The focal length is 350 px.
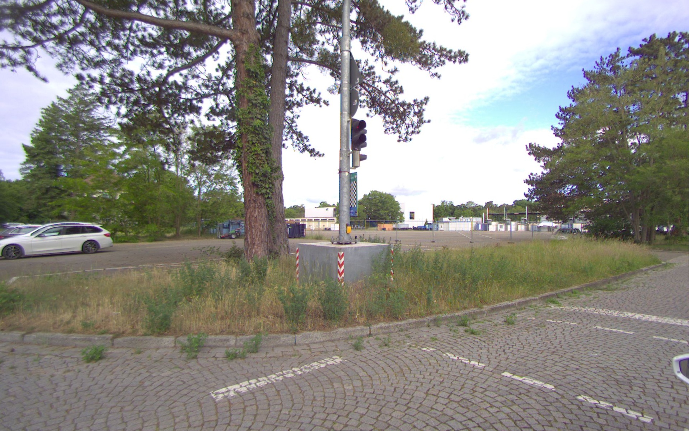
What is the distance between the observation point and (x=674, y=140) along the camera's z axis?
2337 centimetres

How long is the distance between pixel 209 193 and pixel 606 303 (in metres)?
26.6

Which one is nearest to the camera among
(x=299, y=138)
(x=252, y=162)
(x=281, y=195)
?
(x=252, y=162)

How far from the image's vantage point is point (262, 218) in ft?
30.1

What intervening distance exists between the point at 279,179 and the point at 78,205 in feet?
70.6

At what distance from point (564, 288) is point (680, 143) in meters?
23.2

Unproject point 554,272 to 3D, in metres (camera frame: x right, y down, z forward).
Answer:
(5.92, 1.48, 10.08)

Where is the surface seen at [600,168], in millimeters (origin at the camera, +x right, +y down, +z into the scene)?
(20485, -3835, 28535)

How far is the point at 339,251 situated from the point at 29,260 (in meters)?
14.7

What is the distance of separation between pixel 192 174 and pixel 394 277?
92.1 ft

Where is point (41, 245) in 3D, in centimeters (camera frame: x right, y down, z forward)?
(-1407, 121, 1624)

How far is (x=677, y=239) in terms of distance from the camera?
99.3ft

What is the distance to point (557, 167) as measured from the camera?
106 ft

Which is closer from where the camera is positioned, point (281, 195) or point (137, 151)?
point (281, 195)

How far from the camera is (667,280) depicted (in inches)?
397

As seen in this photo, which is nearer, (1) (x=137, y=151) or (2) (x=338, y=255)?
(2) (x=338, y=255)

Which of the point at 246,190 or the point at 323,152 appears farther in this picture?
the point at 323,152

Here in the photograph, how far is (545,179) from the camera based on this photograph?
33.3 meters

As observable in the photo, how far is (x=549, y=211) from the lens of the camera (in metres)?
37.6

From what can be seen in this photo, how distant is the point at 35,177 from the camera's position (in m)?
69.8

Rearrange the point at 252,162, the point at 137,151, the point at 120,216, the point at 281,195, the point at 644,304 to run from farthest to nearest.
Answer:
the point at 137,151 > the point at 120,216 > the point at 281,195 > the point at 252,162 > the point at 644,304

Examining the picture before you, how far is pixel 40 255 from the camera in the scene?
51.8ft

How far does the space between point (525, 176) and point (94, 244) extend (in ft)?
130
